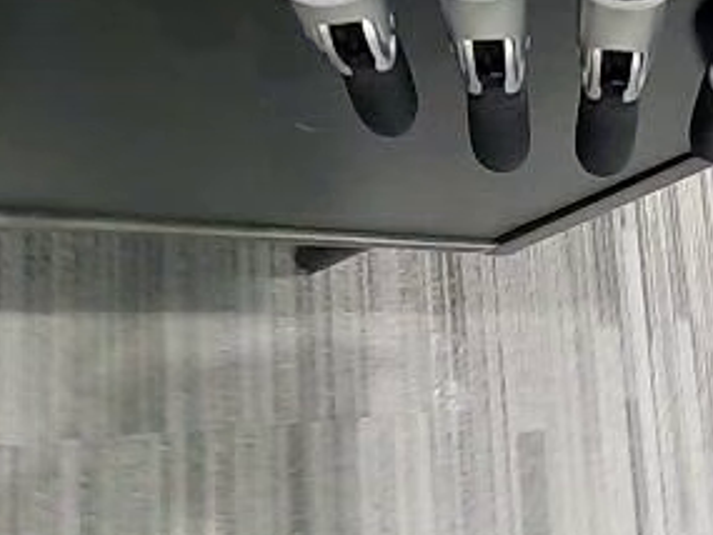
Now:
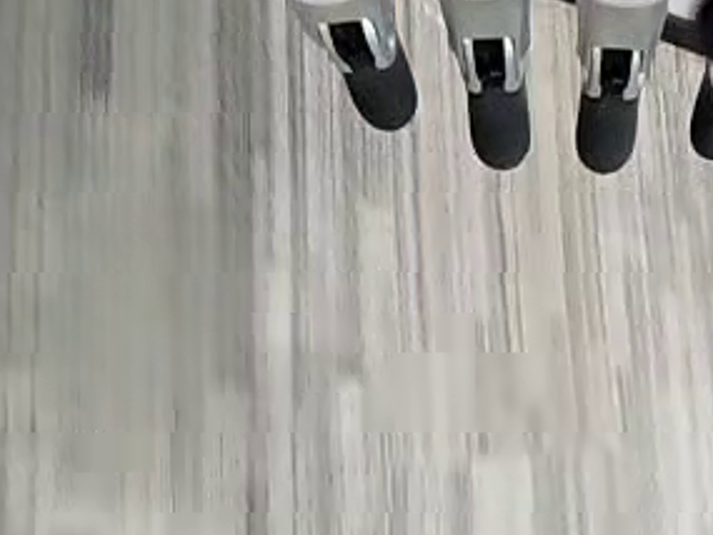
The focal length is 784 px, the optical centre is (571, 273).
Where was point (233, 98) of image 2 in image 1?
hidden
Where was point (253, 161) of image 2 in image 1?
hidden
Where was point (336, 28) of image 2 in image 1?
on the gripper
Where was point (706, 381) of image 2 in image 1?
out of view
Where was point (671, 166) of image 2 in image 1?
out of view
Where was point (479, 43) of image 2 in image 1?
on the gripper
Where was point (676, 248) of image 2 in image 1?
out of view
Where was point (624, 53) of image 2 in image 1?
on the gripper
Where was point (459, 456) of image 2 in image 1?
out of view
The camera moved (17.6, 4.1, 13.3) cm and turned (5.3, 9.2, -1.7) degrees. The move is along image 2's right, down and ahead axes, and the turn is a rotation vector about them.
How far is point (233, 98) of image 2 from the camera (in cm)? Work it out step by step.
Match in image 1: hidden, so can't triangulate
Depth ~ 71.4 cm
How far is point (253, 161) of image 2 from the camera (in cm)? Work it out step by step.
Match in image 1: hidden, so can't triangulate
Depth ~ 70.7 cm
